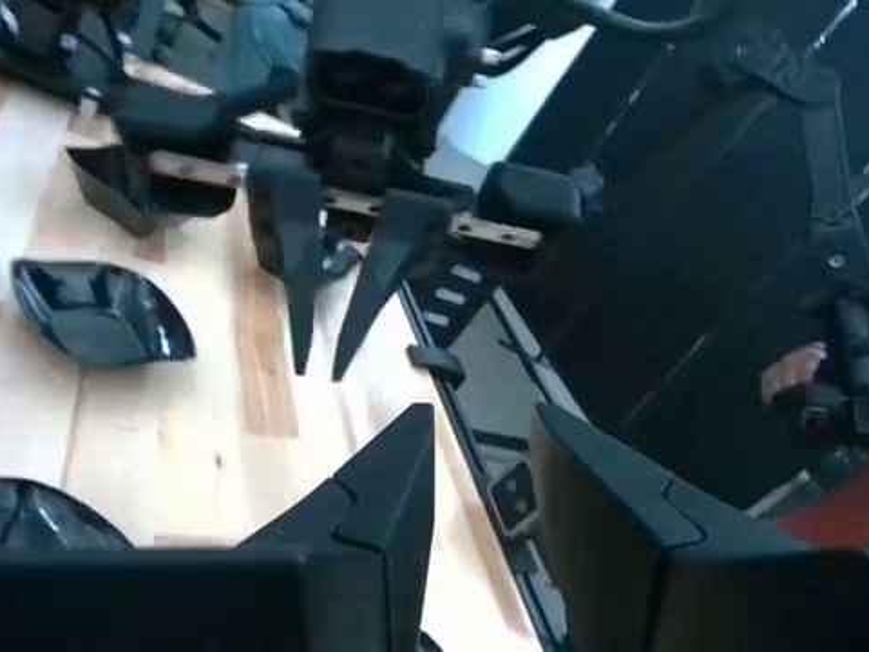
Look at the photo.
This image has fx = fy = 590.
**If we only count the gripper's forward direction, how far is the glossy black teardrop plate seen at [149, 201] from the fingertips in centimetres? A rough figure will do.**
17 cm

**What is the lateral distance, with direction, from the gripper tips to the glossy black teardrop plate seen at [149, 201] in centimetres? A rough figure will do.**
14 cm left

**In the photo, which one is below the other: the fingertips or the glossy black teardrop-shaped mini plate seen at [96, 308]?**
the fingertips

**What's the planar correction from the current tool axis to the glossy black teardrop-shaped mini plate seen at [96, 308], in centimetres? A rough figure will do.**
21 cm left and 5 cm down

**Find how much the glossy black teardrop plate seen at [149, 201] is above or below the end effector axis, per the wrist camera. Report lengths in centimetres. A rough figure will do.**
2 cm up

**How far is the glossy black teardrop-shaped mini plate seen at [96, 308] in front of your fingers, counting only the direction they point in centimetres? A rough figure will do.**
23 cm

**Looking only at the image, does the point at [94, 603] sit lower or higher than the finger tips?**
lower

